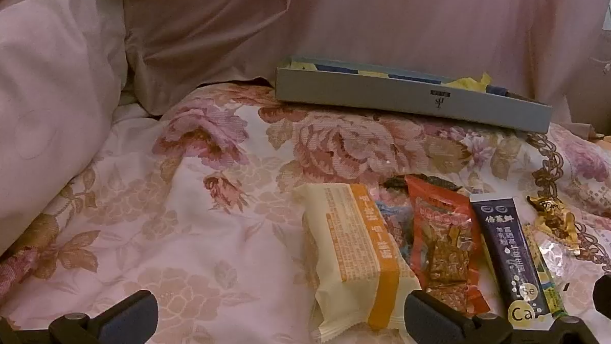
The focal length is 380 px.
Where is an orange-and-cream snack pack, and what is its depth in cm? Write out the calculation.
Position in the image: (366, 282)
Opposite edges: (315, 271), (403, 259)
Apparent span = √((403 − 315)² + (271 − 259)²) = 89 px
Physical span ≈ 5.7 cm
Depth = focal length × physical span / apparent span = 380 × 5.7 / 89 = 24.3 cm
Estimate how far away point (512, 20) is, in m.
0.618
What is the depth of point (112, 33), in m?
0.389
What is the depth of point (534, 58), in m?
0.650
